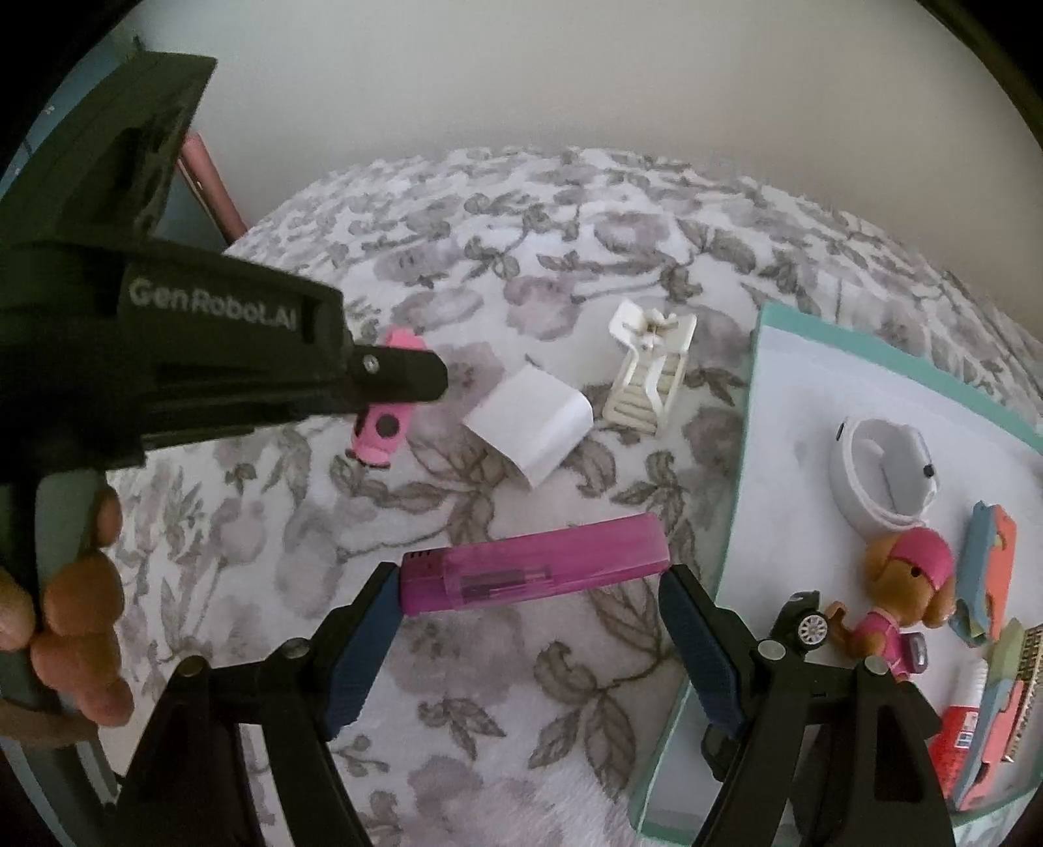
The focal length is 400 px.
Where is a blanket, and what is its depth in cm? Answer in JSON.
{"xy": [457, 261], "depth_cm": 28.4}
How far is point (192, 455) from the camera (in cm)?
24.6
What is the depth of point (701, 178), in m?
0.30
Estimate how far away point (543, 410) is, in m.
0.17
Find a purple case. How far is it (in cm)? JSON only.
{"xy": [535, 564], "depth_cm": 11.2}
